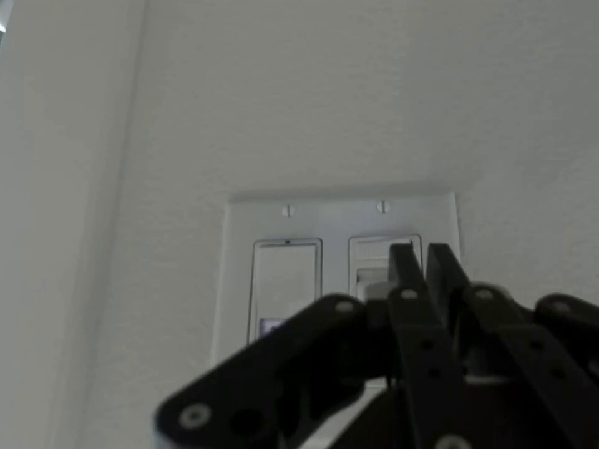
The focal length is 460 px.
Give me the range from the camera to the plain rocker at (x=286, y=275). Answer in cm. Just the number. 21.5
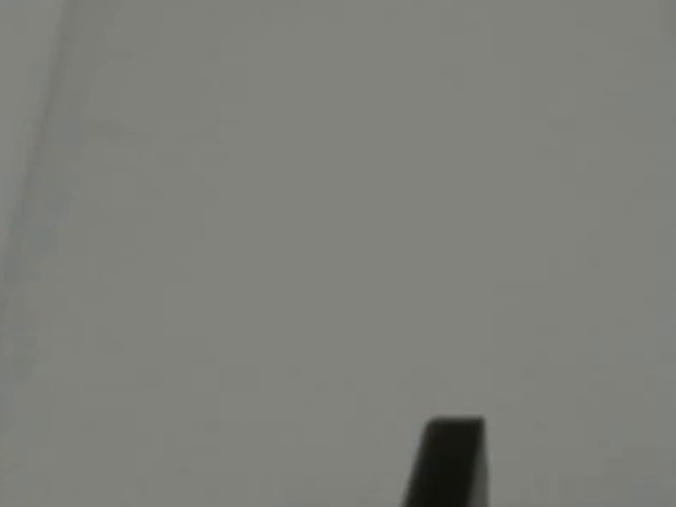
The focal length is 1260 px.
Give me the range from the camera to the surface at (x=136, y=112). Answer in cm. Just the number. 37.5
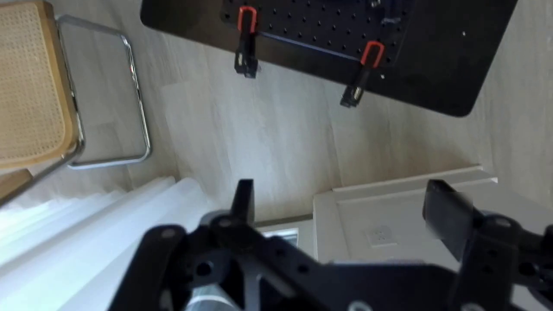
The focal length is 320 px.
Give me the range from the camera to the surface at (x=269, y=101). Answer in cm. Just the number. 130.5
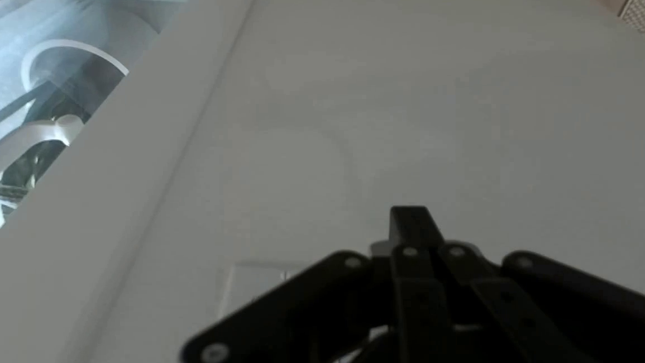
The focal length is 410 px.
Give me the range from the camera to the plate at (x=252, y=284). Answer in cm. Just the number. 24.0
